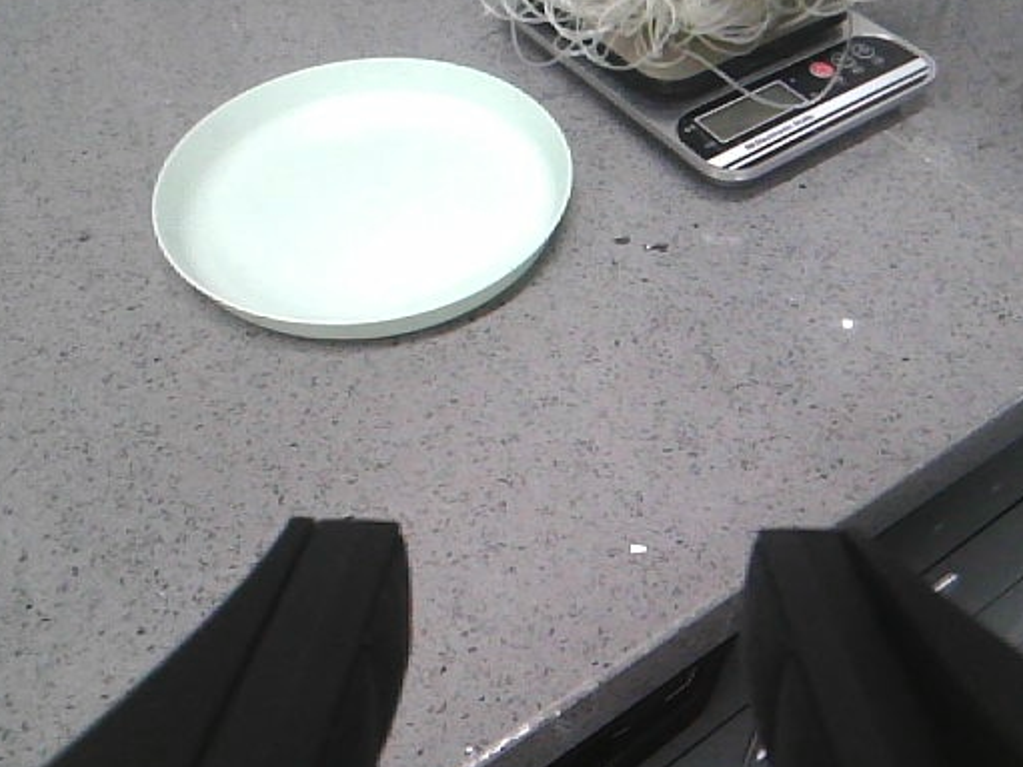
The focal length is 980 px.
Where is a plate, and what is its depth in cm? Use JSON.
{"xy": [357, 197], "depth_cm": 45.5}
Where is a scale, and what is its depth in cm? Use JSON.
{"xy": [837, 71], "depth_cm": 48.7}
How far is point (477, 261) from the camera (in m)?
0.426
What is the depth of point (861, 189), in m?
0.463
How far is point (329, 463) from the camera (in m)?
0.364
